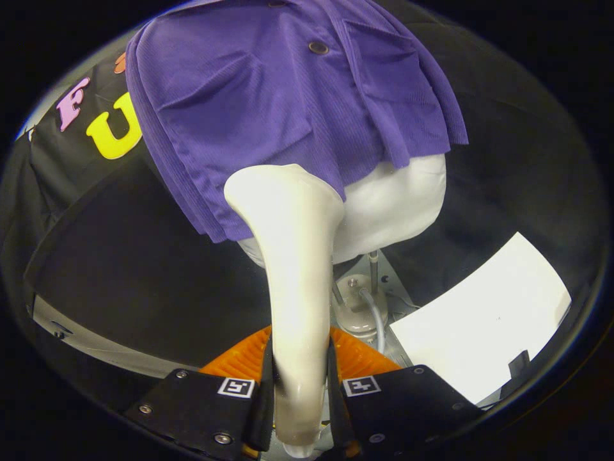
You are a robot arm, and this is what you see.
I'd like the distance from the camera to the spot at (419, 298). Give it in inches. About 34.1 in.
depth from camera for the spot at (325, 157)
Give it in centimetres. About 22.2 cm.
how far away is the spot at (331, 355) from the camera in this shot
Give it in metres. About 0.093 m.
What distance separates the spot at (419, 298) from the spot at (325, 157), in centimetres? About 95.7 cm.
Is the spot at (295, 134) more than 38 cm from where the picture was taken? No.
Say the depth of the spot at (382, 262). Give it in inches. About 43.3 in.
